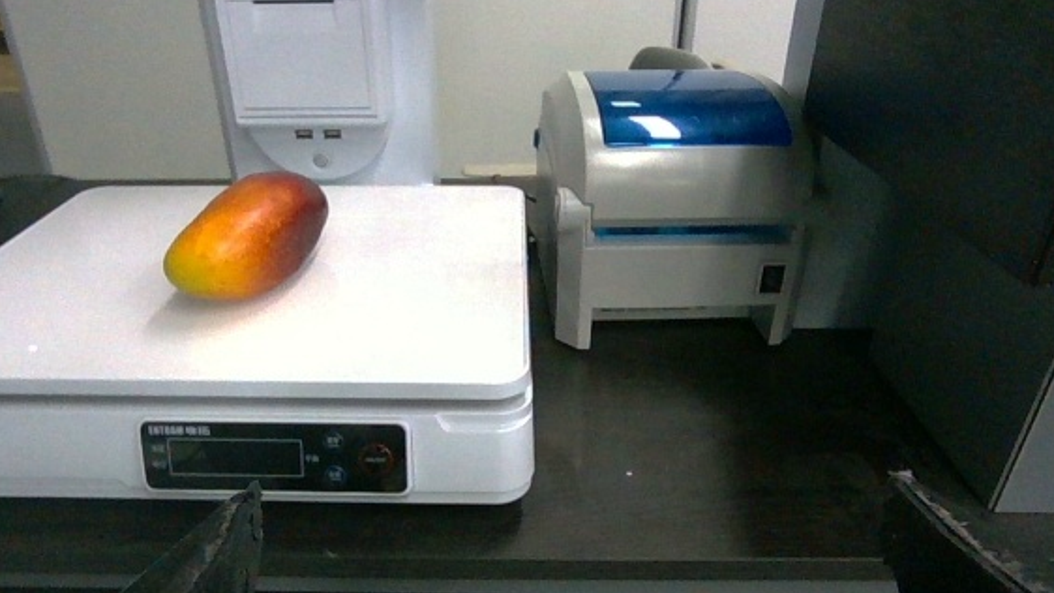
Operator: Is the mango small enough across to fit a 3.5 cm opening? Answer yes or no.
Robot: No.
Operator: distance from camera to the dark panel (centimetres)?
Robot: 32.0 cm.
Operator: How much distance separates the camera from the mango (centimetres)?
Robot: 40.7 cm.
